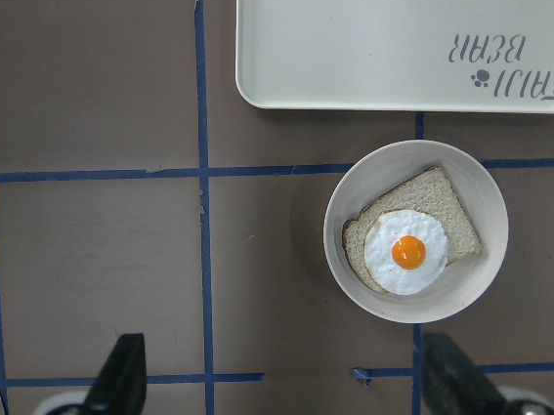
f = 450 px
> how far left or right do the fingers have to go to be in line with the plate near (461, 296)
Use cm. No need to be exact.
22 centimetres to the right
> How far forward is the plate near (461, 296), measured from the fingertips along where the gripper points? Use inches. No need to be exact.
13 inches
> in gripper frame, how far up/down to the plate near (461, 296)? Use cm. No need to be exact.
10 centimetres down
